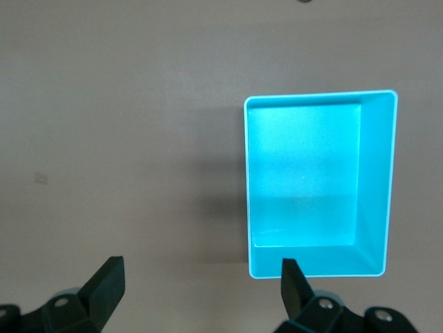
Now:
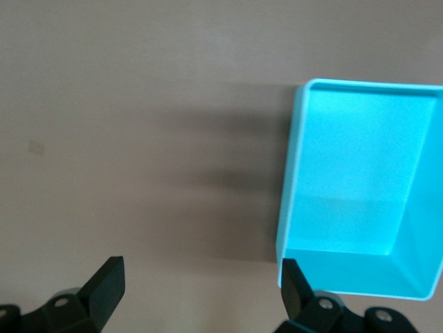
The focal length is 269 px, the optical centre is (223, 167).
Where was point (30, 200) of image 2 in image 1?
[37, 226]
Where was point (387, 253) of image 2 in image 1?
[350, 243]
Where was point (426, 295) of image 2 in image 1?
[380, 271]
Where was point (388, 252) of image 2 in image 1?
[352, 242]
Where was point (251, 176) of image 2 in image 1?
[221, 185]
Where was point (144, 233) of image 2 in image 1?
[135, 246]
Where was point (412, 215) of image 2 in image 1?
[361, 204]
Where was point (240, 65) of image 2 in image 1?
[200, 96]
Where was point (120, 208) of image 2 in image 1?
[113, 225]
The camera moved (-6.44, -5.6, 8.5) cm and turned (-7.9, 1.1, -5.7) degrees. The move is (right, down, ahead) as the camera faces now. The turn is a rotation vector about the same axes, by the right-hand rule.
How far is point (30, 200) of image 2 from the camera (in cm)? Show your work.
Same point in image 1: (37, 226)
Lens distortion: small
Corrected for the turn = (37, 226) rotated by (7.9, -1.1, 5.7) degrees = (29, 170)
Shift in y = 170 − 200 = -30 px
Pixels from centre = 170 − 167 = 3 px
Depth = (focal length × move down − pixels from centre × move ahead) / shift = (269 × (-5.6) − 3 × 8.5) / (-30) = (-1506.4 − 25.5) / (-30) = -1531.9 / (-30) = 51.1 cm
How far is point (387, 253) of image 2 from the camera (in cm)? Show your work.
Same point in image 1: (350, 243)
Lens distortion: small
Corrected for the turn = (350, 243) rotated by (7.9, -1.1, 5.7) degrees = (334, 215)
Shift in x = 334 − 387 = -53 px
Pixels from centre = 334 − 223 = 111 px
Depth = (focal length × move right − pixels from centre × move ahead) / shift = (269 × (-6.44) − 111 × 8.5) / (-53) = (-1732.36 − 943.5) / (-53) = -2675.86 / (-53) = 50.5 cm
